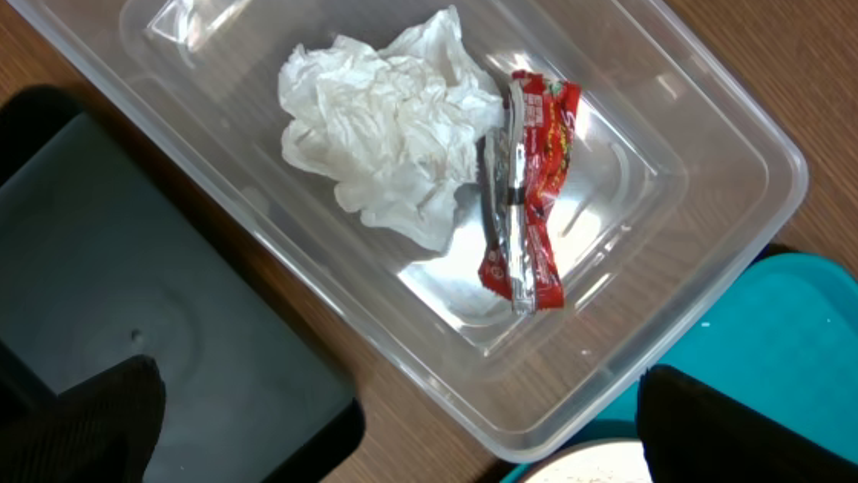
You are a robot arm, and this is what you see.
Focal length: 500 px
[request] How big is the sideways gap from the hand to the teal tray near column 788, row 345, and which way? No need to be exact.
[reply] 0.25 m right
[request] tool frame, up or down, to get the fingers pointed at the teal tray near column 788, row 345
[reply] down
